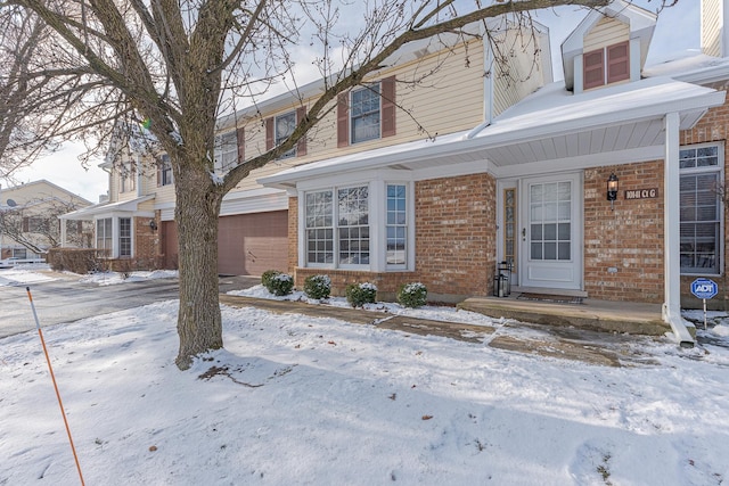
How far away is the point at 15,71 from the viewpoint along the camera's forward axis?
474 centimetres

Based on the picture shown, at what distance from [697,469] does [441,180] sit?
18.7ft

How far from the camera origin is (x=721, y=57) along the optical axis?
21.6 feet

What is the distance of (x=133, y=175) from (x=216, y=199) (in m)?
15.6

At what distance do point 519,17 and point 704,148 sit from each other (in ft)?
15.4

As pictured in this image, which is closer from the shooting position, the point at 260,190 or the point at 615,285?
the point at 615,285

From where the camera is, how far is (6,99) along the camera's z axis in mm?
4125

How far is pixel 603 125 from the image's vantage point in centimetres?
464

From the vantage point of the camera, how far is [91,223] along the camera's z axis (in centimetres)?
2239

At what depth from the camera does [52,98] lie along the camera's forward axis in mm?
3840

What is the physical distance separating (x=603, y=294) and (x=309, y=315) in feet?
17.3

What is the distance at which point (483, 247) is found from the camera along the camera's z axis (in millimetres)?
6492

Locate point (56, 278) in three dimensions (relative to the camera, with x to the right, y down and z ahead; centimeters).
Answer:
(-1172, 134, 1298)

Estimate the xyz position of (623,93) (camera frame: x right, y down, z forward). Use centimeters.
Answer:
(443, -255, 584)

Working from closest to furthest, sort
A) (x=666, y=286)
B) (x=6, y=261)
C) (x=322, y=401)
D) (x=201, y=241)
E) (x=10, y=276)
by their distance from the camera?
(x=322, y=401), (x=201, y=241), (x=666, y=286), (x=10, y=276), (x=6, y=261)

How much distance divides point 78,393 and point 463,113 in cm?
765

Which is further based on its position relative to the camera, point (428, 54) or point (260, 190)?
point (260, 190)

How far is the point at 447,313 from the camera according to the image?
585cm

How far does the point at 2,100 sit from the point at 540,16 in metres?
7.30

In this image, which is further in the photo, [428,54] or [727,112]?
[428,54]

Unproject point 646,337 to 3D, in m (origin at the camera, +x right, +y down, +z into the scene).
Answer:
(3.59, 1.20, 4.34)

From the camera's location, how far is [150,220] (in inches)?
614

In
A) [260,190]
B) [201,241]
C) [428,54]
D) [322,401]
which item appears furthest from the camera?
[260,190]
